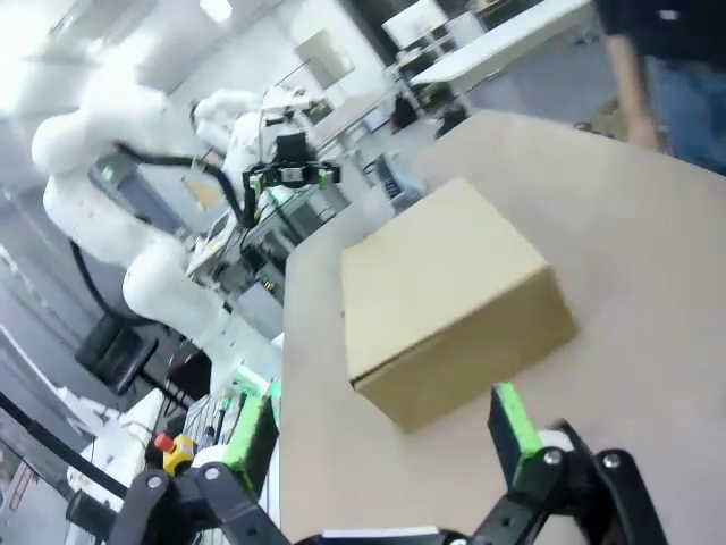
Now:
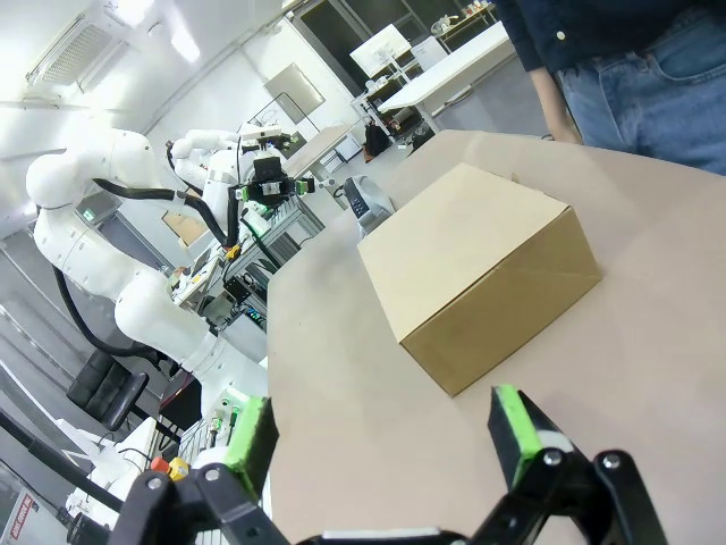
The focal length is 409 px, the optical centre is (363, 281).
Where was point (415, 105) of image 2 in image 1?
[446, 81]
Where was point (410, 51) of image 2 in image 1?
[444, 25]
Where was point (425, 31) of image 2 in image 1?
[462, 5]
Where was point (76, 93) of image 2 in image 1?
[101, 48]
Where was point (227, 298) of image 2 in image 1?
[243, 265]
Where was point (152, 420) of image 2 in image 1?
[158, 392]
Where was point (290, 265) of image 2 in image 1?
[310, 243]
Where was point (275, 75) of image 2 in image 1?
[306, 39]
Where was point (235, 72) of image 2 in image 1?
[265, 34]
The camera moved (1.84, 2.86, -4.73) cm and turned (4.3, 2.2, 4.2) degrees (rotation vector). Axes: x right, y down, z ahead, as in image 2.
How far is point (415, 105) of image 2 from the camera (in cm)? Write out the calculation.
Same point in image 1: (446, 81)
Lens distortion: too large to triangulate
Estimated depth ≈ 160.9 cm
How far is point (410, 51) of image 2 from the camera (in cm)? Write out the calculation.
Same point in image 1: (444, 25)
Lens distortion: too large to triangulate
Estimated depth ≈ 440.5 cm
